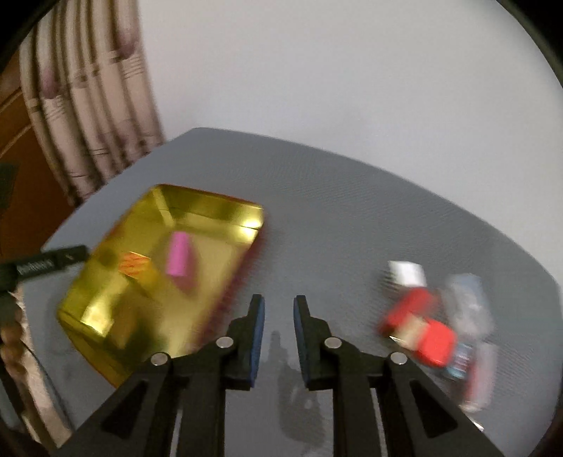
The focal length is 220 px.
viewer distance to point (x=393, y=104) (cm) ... 27
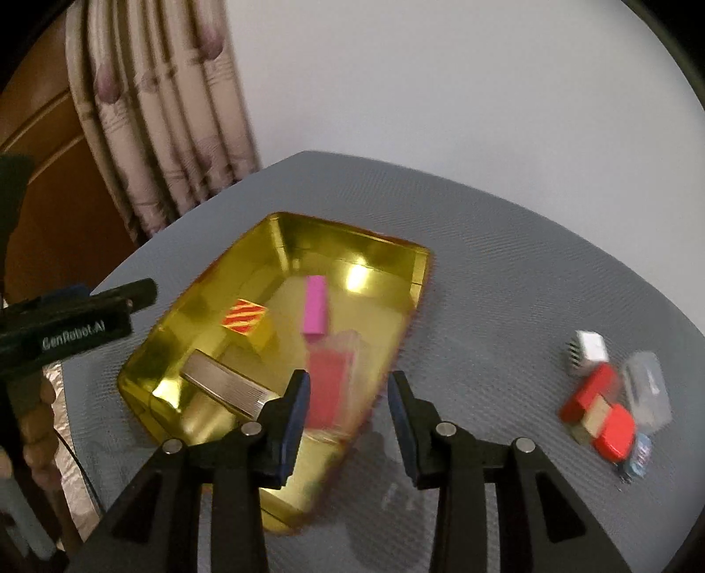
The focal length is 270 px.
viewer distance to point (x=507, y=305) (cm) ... 20
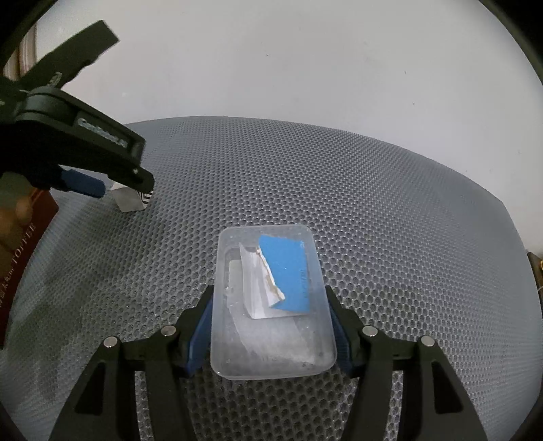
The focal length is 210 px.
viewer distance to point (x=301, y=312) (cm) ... 10
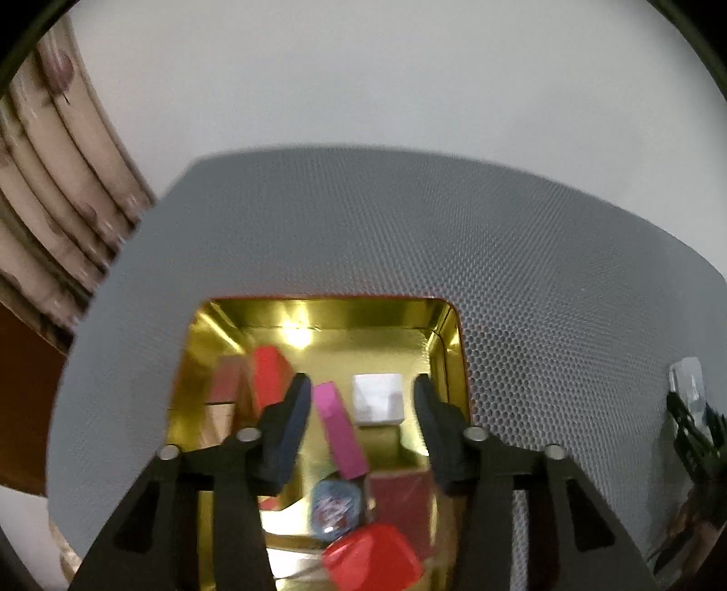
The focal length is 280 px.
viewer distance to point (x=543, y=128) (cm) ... 25
